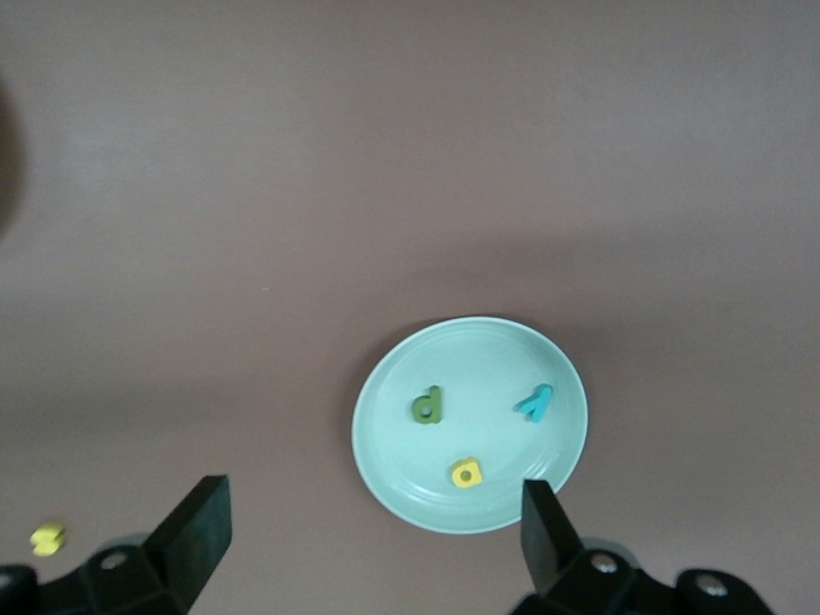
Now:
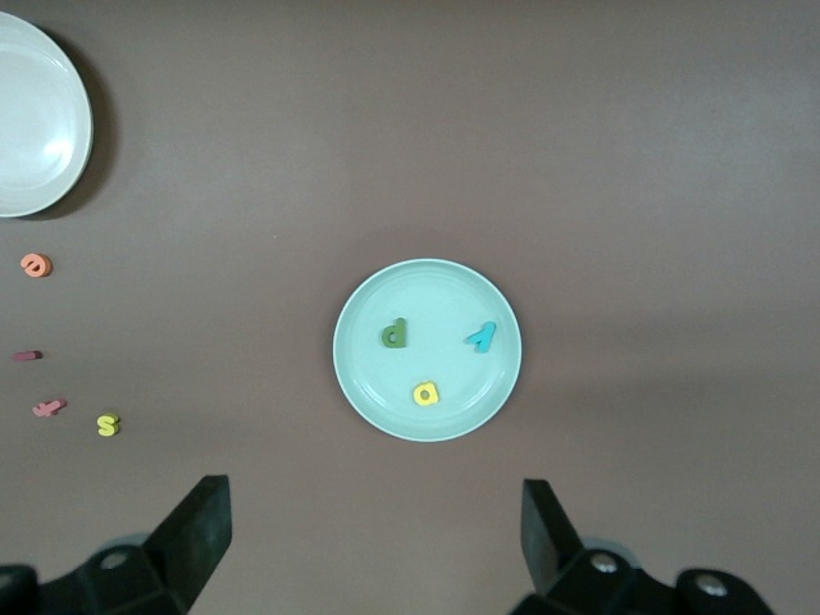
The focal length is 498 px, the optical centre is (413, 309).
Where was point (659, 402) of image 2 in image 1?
[733, 463]
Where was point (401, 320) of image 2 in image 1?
[435, 389]
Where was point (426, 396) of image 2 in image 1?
[467, 477]
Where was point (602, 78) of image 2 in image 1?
[692, 77]
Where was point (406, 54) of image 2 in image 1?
[441, 40]
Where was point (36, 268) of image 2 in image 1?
out of view
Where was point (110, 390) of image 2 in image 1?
[47, 494]
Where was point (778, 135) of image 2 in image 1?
out of view
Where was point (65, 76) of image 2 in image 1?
out of view
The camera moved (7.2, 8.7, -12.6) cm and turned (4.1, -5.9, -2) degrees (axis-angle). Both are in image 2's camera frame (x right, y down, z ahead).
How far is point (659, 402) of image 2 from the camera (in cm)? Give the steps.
Match in image 1: (733, 463)
Lens distortion: small
Without the rotation = (733, 463) rotated by (-4.1, 5.9, 2) degrees = (814, 530)
Disparity in x = 814 − 659 = 155 px
Pixels from centre = 814 − 413 = 401 px
Depth = (focal length × move right − pixels from centre × move ahead) / disparity = (498 × 7.2 − 401 × (-12.6)) / 155 = (3585.6 − (-5052.6)) / 155 = 8638.2 / 155 = 55.7 cm
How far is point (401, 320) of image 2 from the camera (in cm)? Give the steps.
Match in image 1: (435, 389)
Lens distortion: small
Without the rotation = (435, 389) rotated by (-4.1, 5.9, 2) degrees = (484, 429)
Disparity in y = 429 − 320 = 109 px
Pixels from centre = 429 − 309 = 120 px
Depth = (focal length × move down − pixels from centre × move ahead) / disparity = (498 × 8.7 − 120 × (-12.6)) / 109 = (4332.6 − (-1512)) / 109 = 5844.6 / 109 = 53.6 cm
